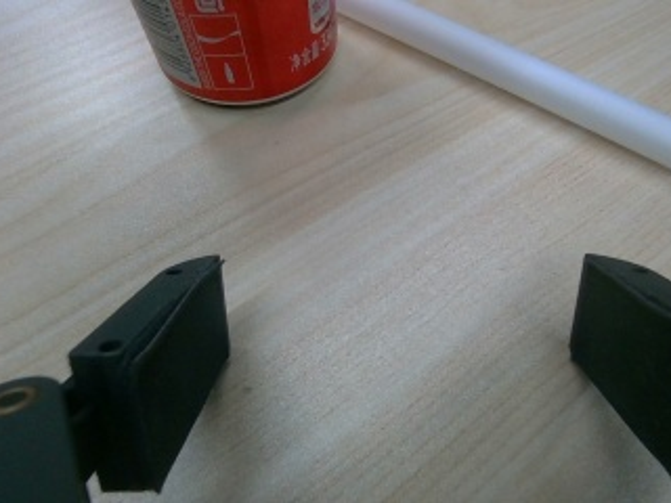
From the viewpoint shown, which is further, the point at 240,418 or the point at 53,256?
the point at 53,256

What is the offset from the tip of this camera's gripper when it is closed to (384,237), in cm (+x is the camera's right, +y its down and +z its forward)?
(-0.5, -1.1, 0.5)

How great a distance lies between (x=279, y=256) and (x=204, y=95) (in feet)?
0.186

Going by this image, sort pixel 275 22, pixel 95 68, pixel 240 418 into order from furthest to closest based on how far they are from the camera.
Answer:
pixel 95 68 → pixel 275 22 → pixel 240 418

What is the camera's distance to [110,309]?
0.112 metres

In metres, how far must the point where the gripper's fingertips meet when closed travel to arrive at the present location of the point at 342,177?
0.035

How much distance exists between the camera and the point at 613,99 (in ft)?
0.419

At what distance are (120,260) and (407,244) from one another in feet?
0.238

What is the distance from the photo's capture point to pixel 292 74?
5.24 inches

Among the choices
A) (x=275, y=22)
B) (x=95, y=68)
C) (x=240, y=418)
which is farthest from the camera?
(x=95, y=68)

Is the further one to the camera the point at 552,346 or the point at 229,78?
the point at 229,78

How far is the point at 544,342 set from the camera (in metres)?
0.102

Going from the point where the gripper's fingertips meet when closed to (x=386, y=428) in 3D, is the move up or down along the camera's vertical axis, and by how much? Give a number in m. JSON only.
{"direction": "down", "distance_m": 0.030}

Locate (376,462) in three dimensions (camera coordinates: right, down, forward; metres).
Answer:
(0.008, 0.043, 0.092)

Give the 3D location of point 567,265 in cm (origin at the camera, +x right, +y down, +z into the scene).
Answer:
(5.8, 0.3, 11.1)

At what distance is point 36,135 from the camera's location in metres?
0.140

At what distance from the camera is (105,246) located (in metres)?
0.120

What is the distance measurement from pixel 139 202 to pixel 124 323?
0.223 ft

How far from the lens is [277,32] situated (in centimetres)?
12.0

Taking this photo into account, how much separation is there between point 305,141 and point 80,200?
0.063 metres

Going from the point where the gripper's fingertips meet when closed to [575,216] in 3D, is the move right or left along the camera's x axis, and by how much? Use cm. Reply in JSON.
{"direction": "right", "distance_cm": 4.7}

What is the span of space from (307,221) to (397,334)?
38 mm

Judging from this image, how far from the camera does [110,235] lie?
0.122m

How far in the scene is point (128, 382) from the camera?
0.060 metres

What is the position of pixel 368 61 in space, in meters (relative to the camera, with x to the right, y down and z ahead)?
(0.011, -0.063, 0.150)

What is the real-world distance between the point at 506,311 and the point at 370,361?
0.035m

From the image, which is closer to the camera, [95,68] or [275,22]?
[275,22]
